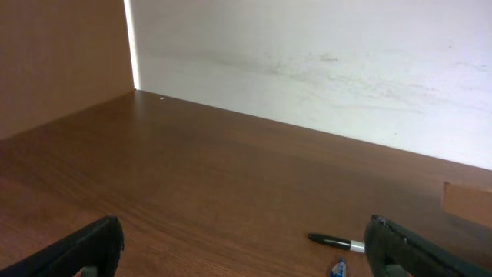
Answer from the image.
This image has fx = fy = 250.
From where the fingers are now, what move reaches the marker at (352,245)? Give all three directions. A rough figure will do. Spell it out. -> one hundred thirty-one millimetres to the right; one hundred eighty-one millimetres down; one hundred forty-seven millimetres forward
